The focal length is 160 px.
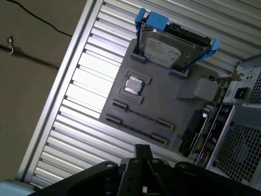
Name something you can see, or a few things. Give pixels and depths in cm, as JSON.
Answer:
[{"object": "small silver chip", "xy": [133, 85], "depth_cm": 35.5}, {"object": "thin dark strip", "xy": [143, 115], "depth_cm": 36.6}, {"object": "grey holder", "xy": [163, 102], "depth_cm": 36.5}]

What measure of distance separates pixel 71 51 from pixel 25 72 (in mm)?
1016

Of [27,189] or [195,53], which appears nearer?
[195,53]

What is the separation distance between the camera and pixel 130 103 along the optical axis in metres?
0.366

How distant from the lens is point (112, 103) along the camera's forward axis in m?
0.346

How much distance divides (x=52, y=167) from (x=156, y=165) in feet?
1.178

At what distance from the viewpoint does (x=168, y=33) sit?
0.717 ft

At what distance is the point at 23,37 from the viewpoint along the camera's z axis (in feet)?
3.862

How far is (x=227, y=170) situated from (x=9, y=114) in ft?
4.634

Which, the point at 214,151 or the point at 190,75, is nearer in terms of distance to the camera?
the point at 214,151

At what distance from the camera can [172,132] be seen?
1.198 ft

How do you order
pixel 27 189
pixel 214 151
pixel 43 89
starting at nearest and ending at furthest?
pixel 214 151 < pixel 27 189 < pixel 43 89

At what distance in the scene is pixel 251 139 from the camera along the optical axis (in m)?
0.246

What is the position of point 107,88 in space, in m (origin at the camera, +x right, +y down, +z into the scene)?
(-0.053, -0.025, 0.374)

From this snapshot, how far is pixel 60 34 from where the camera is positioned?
113.5 cm

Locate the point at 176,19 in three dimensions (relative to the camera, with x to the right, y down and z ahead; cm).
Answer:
(10.6, -18.7, 37.1)

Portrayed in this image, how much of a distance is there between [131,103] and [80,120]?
12.5cm

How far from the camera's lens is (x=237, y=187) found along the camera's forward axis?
0.267 feet
